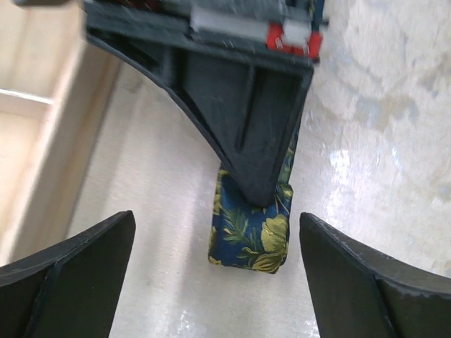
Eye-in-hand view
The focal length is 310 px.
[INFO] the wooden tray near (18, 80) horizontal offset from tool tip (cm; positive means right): -14.5
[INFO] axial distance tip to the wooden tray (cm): 11.2
